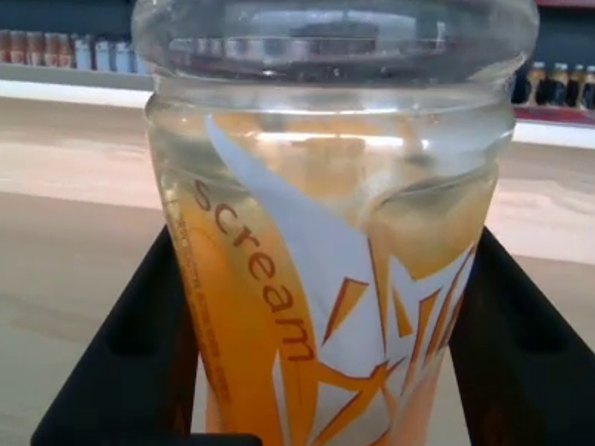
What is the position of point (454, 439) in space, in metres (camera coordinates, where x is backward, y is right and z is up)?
(-0.312, 0.101, -0.141)

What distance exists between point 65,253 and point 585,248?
609 millimetres

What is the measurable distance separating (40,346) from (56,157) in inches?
13.17

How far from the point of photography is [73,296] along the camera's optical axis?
45.0 cm

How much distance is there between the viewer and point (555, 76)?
1856mm

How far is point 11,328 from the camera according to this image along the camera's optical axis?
15.78 inches

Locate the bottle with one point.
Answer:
(331, 182)

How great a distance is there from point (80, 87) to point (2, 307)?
9.48 inches

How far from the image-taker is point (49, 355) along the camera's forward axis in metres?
0.375

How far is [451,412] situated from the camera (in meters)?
0.340

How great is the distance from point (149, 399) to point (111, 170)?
610mm

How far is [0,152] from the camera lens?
2.135 ft

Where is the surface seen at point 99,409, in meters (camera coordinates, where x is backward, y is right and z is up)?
(-0.069, -0.029, -0.027)

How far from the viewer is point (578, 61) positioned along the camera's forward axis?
75.67 inches

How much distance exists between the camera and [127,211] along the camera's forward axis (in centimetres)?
63.1

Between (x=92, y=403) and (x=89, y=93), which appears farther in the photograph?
(x=89, y=93)

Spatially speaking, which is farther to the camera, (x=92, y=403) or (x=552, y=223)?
(x=552, y=223)

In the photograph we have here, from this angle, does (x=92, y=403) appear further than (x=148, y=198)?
No
